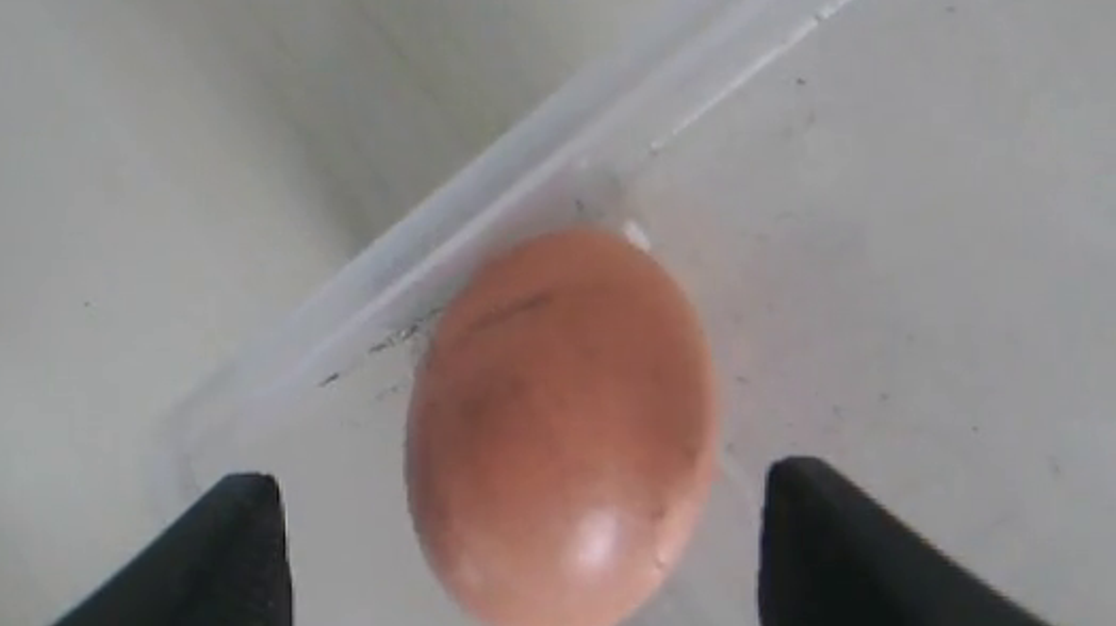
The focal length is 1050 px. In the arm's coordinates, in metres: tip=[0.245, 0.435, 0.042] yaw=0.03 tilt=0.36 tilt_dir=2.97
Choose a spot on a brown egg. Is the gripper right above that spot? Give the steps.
Brown egg: at (561, 422)
Spot straight below the gripper: (543, 512)
Gap right in the picture ~ 0.000 m
Gap up in the picture ~ 0.011 m
Picture right, in the arm's axes = (cos(yaw), sin(yaw)) = (cos(0.03), sin(0.03)) = (1.000, 0.030)
Picture up, in the arm's axes = (-sin(yaw), cos(yaw)) = (-0.030, 1.000)
Move = gap right * picture right + gap up * picture up = 0.000 * (1.000, 0.030) + 0.011 * (-0.030, 1.000) = (0.000, 0.011) m
Target = tip + move = (0.245, 0.435) + (0.000, 0.011) = (0.245, 0.446) m
Length of the move = sqrt(0.000**2 + 0.011**2) = 0.011 m
Lined up (within 0.02 m)? 0.011 < 0.02, so yes
